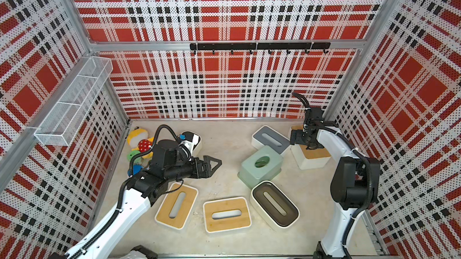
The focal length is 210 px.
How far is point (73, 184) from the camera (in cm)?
83.3
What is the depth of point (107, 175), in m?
1.068
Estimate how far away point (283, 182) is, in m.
0.979
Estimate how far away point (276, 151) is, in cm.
97.4
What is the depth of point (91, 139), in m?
0.955
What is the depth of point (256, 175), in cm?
90.0
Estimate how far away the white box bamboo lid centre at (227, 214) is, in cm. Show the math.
Actual size ≈ 18.3 cm
Endpoints: (204, 218), (250, 211)
Size in pixels = √((250 − 204)² + (218 − 211)²) = 47 px
Distance = focal length × actual size ÷ size in pixels = 210 × 18.3 ÷ 47 = 81.8 cm
